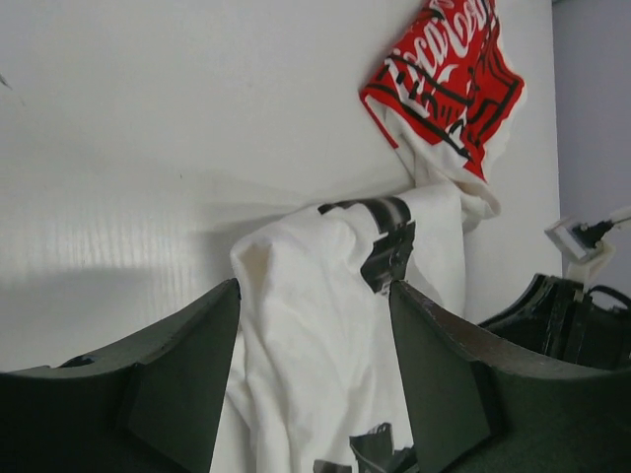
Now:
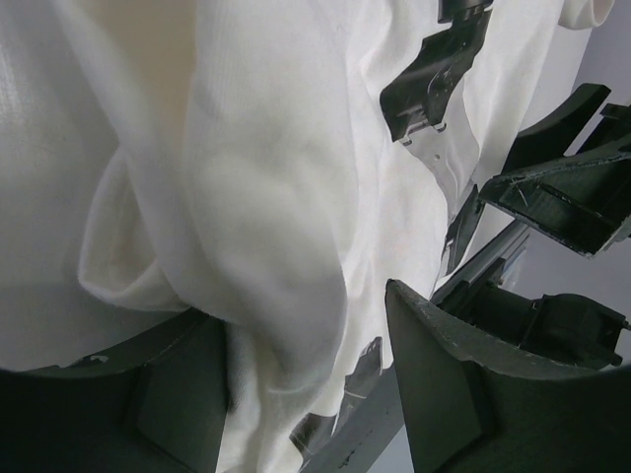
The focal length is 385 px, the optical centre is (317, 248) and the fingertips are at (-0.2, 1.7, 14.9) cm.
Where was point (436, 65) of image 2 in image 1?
[387, 251]
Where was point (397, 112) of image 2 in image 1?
[374, 277]
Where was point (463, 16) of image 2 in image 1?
[394, 229]
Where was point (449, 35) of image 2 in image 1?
[389, 238]
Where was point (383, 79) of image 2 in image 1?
[357, 263]
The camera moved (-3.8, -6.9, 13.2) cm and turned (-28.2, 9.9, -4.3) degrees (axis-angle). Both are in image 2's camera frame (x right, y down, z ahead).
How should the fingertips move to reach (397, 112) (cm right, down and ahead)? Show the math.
In image 1: (374, 277)
Lens distortion: small
With the camera's turn undone = (374, 277) rotated by (28.2, -9.9, 4.3) degrees = (313, 80)
Disparity in x = 313 - 397 = -84 px
Pixels from centre = 313 - 317 = -4 px
Depth = (focal length * move right - pixels from centre * move ahead) / disparity = (385 * (-3.8) - (-4) * 13.2) / (-84) = (-1463 - (-52.8)) / (-84) = -1410.2 / (-84) = 16.8 cm
Right of the camera = (x - centre x) * depth / focal length = (397 - 317) * 16.8 / 385 = 3.5 cm
Down from the camera = (y - centre y) * depth / focal length = (112 - 248) * 16.8 / 385 = -5.9 cm
Offset = (right, down, depth) - fingertips = (3.5, -5.9, 16.8) - (-0.2, 1.7, 14.9) = (3.7, -7.6, 1.9) cm
Would closing now pinch that exact spot? no
